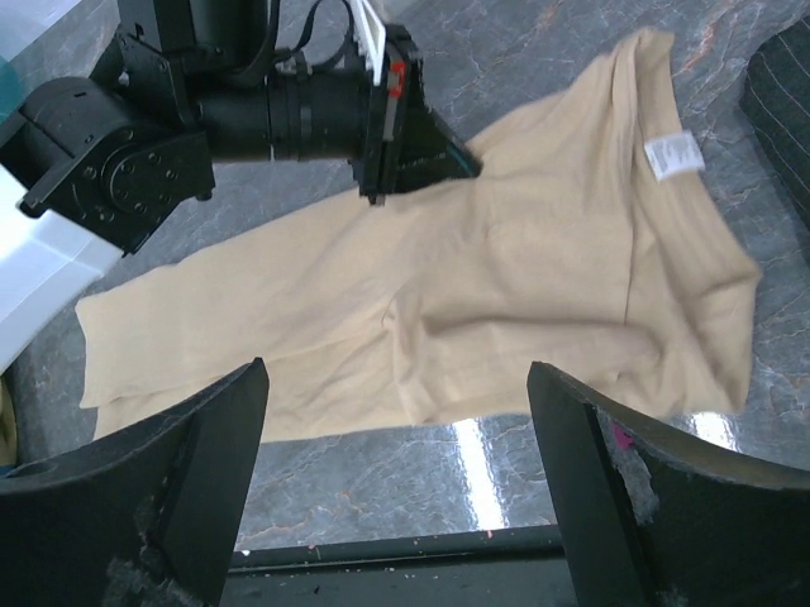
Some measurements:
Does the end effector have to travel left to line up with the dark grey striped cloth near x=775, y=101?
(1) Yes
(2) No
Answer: 2
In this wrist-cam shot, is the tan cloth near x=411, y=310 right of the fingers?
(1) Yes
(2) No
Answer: 1
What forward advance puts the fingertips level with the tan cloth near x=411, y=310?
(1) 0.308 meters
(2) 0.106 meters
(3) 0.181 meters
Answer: 3
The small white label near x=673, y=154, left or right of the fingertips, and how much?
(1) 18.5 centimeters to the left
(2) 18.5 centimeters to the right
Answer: 2
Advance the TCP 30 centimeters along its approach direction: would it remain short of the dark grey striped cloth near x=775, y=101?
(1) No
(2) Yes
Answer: 1
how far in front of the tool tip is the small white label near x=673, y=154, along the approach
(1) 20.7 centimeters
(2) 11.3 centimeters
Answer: 1
